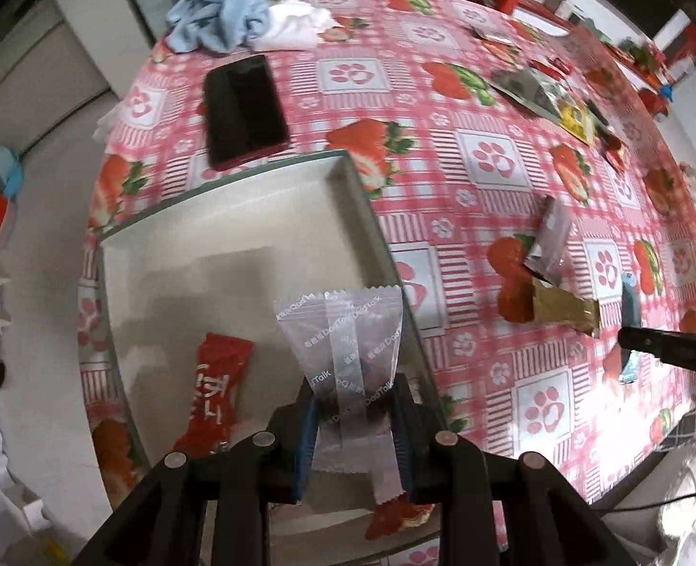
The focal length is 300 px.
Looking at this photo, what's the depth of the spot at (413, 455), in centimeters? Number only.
7.0
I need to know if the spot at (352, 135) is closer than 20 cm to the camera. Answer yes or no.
No.
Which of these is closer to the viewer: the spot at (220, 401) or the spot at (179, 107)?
spot at (220, 401)
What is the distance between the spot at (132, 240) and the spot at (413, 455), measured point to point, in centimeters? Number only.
25.4
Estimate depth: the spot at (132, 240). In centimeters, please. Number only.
20.0
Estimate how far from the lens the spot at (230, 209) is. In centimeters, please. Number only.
22.6
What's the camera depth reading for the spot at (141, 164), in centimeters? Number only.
23.4
